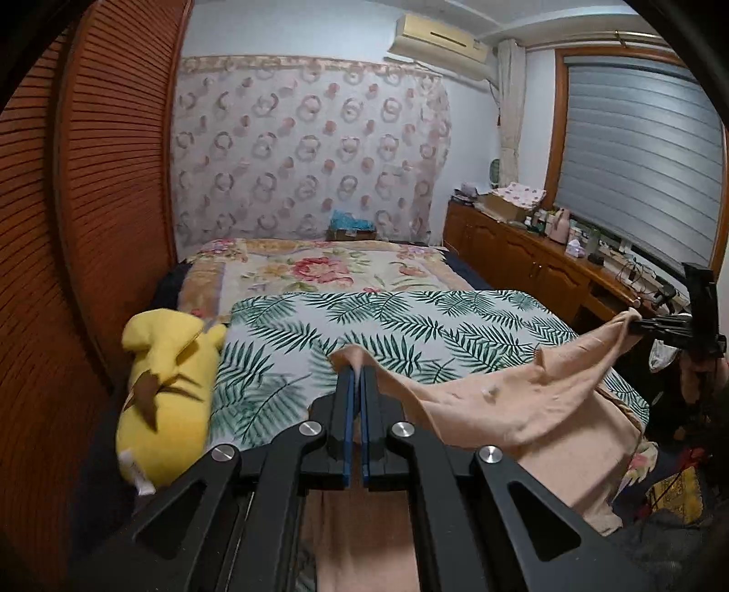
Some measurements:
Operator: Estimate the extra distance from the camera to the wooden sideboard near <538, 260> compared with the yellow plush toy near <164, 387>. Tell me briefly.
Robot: Just about 1100 millimetres.
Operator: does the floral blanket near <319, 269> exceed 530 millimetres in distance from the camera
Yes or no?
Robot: Yes
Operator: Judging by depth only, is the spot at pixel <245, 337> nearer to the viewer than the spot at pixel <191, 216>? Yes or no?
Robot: Yes
